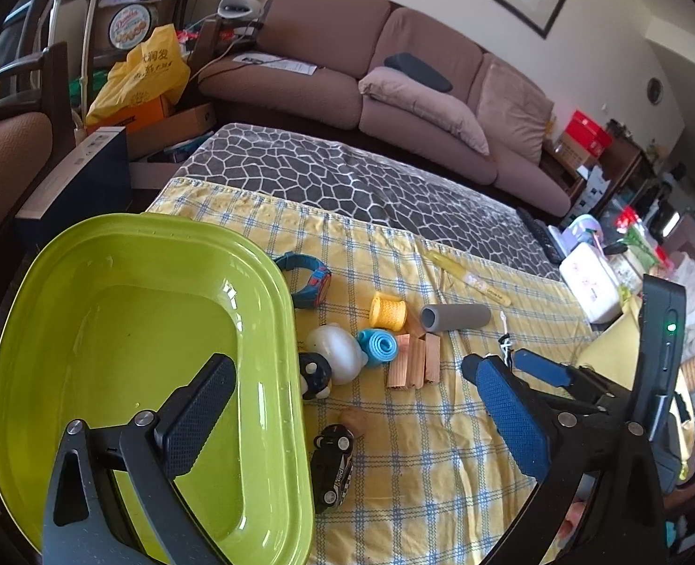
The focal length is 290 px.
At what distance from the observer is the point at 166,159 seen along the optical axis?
0.77 metres

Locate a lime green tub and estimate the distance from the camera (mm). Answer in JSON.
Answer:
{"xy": [273, 271], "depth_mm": 210}

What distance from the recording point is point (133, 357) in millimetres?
171

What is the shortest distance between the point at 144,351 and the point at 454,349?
29.1cm

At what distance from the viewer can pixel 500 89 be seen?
3.991ft

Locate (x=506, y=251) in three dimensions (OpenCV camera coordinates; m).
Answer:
(0.299, -0.057, 0.487)

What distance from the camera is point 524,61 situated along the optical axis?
4.012ft

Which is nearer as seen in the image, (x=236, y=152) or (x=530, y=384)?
(x=530, y=384)

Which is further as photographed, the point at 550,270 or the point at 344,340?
the point at 550,270

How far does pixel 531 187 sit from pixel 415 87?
29.50 inches

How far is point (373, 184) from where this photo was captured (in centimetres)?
45.8

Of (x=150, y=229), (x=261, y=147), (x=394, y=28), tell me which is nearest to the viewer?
(x=150, y=229)

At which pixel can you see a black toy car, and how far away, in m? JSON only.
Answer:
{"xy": [331, 468], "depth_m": 0.157}

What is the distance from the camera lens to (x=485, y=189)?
1.11 metres

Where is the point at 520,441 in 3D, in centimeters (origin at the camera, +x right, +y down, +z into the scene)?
(5.3, 5.0, 6.8)

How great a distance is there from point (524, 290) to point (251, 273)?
1.385ft

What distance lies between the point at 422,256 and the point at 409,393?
185 mm

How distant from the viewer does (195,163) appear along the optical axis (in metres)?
0.34

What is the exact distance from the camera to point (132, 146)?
0.67m
